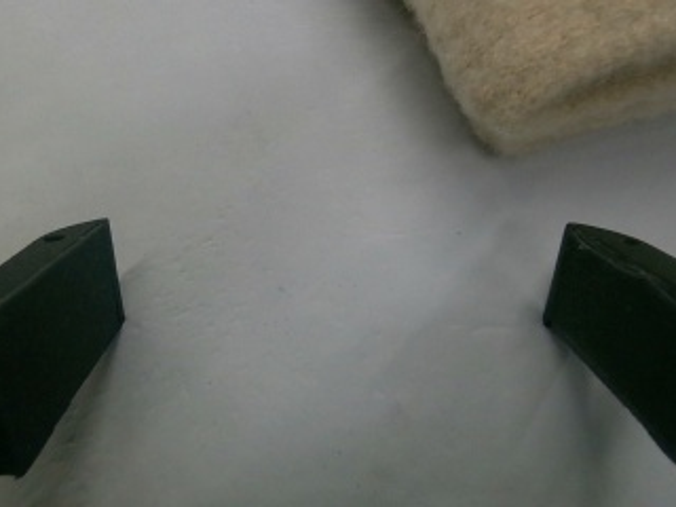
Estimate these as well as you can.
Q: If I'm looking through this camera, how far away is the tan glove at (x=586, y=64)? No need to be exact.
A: ~9 cm.
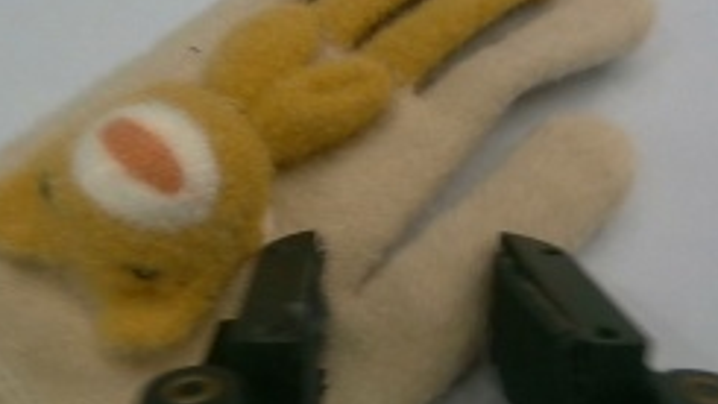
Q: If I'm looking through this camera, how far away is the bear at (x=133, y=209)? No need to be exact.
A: ~9 cm.
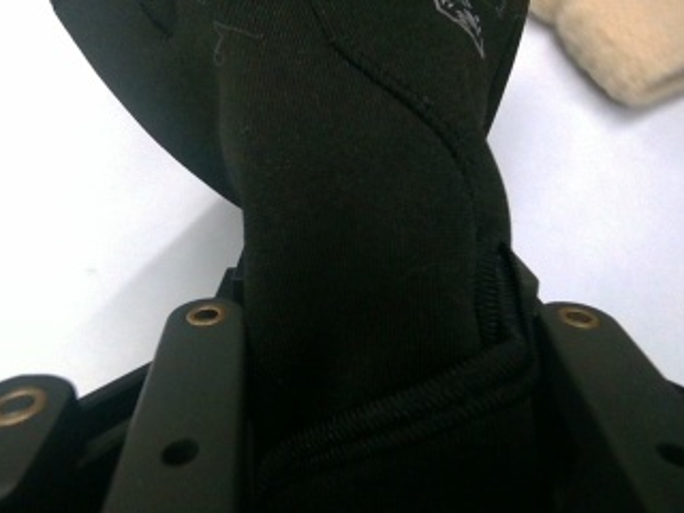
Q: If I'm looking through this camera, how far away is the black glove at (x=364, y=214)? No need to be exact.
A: ~7 cm.
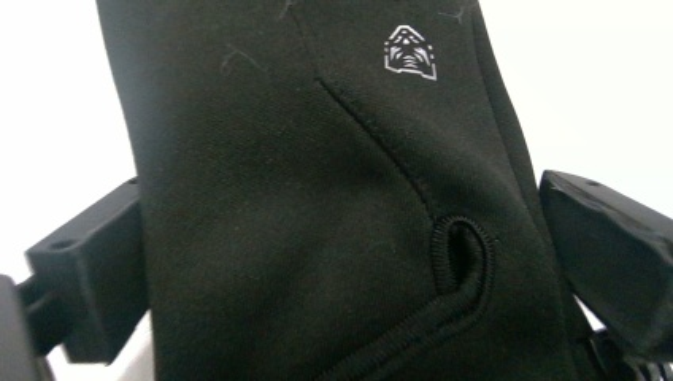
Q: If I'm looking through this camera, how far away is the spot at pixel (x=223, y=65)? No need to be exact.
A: ~8 cm.
